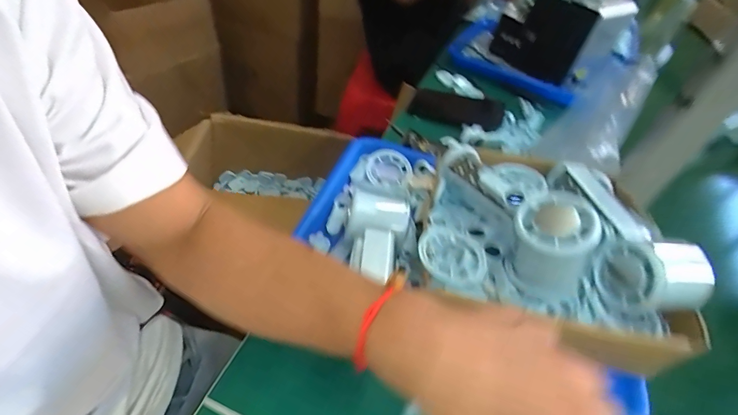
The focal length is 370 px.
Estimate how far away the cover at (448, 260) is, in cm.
31.7
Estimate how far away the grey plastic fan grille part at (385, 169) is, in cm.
48.2
